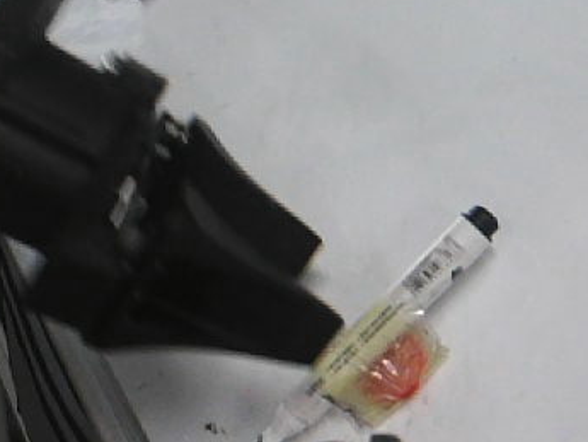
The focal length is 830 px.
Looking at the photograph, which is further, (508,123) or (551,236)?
(508,123)

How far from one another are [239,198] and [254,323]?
0.045m

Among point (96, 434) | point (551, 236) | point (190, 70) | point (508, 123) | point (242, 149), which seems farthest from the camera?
point (190, 70)

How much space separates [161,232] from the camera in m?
0.249

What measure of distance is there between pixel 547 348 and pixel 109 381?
21.6 centimetres

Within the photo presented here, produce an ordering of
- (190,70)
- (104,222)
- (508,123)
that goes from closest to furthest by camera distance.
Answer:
(104,222)
(508,123)
(190,70)

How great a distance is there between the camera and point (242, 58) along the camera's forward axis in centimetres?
45.8

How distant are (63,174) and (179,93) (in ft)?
0.772

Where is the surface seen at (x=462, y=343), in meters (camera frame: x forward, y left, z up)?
(0.314, -0.065, -0.047)

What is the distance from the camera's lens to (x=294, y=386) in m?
0.349

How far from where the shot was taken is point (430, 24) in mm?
394

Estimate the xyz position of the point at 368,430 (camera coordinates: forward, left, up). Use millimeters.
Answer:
(322, -29, -82)

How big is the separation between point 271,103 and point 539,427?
220 mm

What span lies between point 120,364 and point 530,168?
0.710 feet

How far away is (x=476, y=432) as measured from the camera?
0.969 ft

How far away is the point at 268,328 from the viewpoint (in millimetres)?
267

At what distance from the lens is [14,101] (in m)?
0.245

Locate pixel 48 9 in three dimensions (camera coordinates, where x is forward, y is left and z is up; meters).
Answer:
(0.260, 0.072, 0.062)

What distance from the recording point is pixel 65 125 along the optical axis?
0.811ft

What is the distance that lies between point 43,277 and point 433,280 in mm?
144

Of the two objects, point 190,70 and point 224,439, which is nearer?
point 224,439

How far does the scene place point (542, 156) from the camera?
32.9cm

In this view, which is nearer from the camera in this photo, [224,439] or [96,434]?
[224,439]
